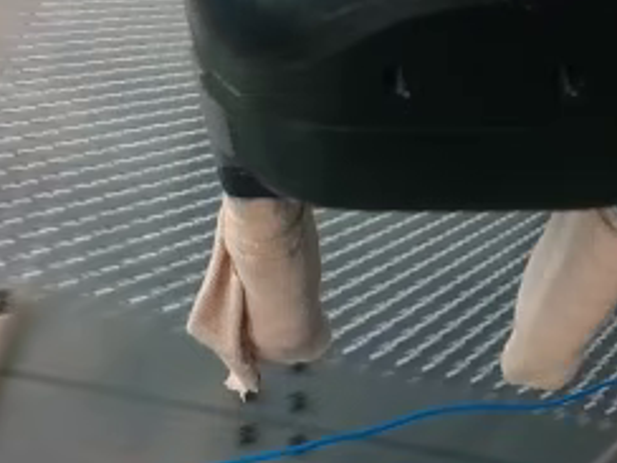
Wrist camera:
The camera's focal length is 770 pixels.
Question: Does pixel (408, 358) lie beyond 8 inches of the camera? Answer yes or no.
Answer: yes

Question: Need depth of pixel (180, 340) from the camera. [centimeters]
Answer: approx. 46 centimeters

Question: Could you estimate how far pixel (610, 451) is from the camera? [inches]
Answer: approx. 21 inches

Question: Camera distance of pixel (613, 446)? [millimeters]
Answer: approx. 530 millimeters

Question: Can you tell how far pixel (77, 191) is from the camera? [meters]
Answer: approx. 0.53 meters

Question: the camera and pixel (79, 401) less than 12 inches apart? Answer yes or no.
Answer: no

